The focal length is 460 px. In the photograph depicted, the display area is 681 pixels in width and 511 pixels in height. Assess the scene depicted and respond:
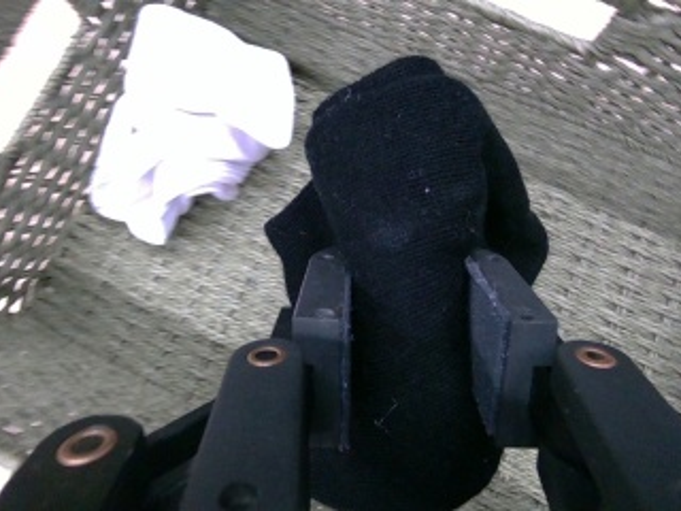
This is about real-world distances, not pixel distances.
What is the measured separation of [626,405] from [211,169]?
0.219 meters

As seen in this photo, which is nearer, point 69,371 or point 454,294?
point 454,294

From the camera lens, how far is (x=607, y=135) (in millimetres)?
270

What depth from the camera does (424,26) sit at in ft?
0.839

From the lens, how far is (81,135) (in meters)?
0.264

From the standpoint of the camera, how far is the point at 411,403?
0.300 feet

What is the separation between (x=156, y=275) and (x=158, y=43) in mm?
129

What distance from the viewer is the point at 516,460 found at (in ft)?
0.827

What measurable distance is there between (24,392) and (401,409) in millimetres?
188

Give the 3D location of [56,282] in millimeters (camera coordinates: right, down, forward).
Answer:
(-172, 16, 288)

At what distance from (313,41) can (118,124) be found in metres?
0.133

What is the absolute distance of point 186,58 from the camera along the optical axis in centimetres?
23.1

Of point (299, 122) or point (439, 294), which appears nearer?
point (439, 294)

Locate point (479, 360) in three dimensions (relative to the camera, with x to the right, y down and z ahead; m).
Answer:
(0.027, 0.020, 0.087)

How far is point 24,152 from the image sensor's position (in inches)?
9.31

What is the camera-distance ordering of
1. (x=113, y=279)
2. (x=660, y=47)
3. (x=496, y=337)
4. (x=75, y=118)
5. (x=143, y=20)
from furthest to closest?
(x=113, y=279) → (x=75, y=118) → (x=143, y=20) → (x=660, y=47) → (x=496, y=337)

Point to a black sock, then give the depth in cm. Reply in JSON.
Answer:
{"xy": [409, 192], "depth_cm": 9.0}

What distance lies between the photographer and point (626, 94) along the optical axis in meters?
0.231
